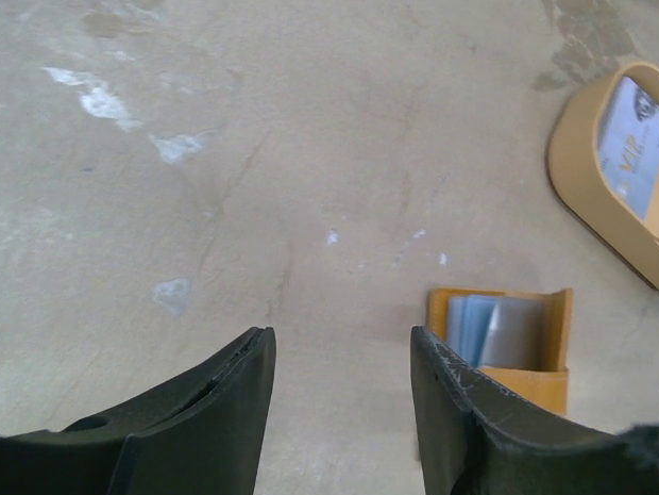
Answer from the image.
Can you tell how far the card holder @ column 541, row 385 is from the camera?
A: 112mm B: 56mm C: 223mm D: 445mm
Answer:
C
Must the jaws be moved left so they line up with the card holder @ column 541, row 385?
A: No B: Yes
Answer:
A
